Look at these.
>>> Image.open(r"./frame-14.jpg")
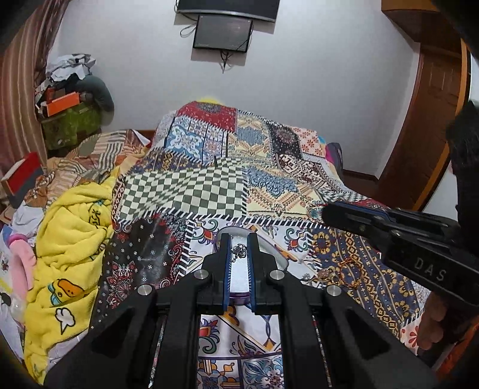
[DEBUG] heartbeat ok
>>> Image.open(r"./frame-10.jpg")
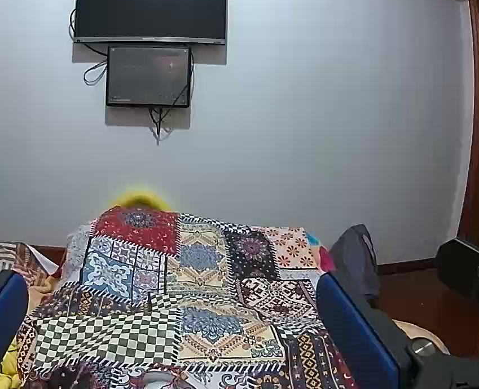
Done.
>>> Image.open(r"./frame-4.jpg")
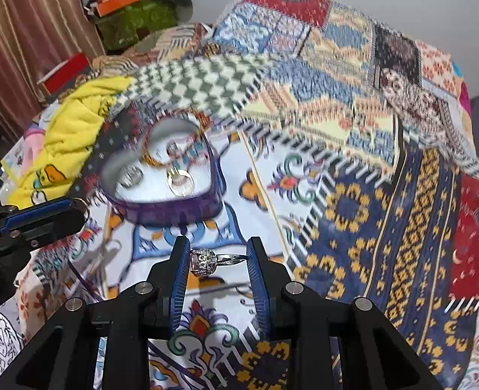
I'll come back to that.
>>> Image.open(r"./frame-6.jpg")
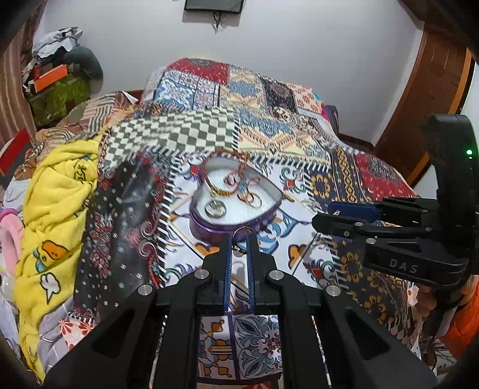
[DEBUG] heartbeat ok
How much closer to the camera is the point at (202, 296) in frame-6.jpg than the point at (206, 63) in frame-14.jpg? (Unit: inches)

41.6

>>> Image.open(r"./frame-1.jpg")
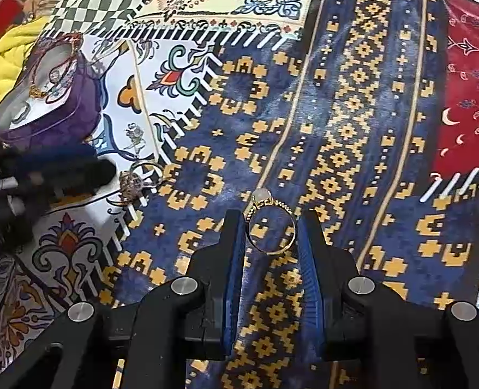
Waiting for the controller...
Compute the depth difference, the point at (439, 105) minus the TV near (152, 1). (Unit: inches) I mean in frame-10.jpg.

20.6

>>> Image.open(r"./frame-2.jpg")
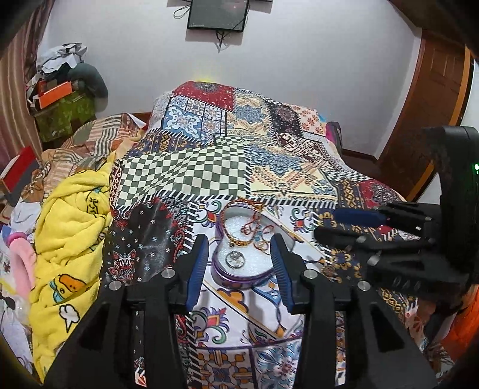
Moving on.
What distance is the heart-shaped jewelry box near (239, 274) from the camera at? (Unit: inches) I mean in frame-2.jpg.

7.1

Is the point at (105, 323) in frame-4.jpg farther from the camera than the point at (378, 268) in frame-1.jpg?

Nope.

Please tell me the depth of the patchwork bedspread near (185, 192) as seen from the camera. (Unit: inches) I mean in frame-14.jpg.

11.8

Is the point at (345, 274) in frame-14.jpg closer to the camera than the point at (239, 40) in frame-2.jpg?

Yep.

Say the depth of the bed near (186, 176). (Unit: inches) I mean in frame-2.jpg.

10.9

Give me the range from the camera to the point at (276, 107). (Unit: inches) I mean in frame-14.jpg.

55.0

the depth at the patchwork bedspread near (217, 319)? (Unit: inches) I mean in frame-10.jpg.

23.4

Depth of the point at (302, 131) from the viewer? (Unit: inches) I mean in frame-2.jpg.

27.4

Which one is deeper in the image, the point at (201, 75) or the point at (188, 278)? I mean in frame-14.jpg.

point at (201, 75)

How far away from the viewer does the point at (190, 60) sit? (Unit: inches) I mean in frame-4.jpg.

13.0

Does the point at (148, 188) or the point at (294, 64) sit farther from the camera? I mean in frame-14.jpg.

point at (294, 64)

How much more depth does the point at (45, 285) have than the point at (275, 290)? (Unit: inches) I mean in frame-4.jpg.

3.7

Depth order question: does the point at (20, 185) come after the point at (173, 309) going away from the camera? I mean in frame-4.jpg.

Yep.

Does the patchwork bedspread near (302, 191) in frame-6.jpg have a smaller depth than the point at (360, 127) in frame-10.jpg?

Yep.

